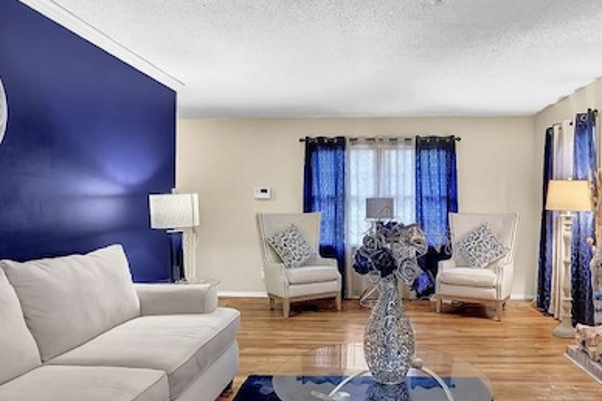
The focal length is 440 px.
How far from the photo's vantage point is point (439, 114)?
544 cm

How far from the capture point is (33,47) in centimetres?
272

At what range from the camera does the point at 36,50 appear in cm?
275

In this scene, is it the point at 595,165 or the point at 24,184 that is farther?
the point at 595,165

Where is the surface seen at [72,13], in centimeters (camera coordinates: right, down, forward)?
(-135, -113, 288)

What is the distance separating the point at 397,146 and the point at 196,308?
142 inches

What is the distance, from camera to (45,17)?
2.81m

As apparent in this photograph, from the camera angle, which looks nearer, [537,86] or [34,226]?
[34,226]

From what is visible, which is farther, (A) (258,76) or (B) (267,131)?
(B) (267,131)

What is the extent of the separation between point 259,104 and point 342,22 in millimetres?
2474

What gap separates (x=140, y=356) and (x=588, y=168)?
3828 millimetres

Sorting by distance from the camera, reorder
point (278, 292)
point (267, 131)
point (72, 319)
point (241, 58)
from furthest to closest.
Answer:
point (267, 131) > point (278, 292) > point (241, 58) > point (72, 319)

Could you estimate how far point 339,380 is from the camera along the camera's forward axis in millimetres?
2055

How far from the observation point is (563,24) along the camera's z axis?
8.62 ft

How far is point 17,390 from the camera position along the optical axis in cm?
178

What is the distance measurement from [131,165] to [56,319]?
1679 mm

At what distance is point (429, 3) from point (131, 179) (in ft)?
8.51

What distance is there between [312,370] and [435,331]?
2.29 metres

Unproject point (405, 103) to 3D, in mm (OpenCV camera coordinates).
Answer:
(1203, -1094, 4880)

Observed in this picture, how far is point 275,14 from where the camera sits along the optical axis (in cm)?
271

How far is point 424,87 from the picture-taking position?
4.20 metres

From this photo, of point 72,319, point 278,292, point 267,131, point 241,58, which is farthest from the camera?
point 267,131

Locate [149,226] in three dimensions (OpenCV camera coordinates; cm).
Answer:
(-126, 22, 397)
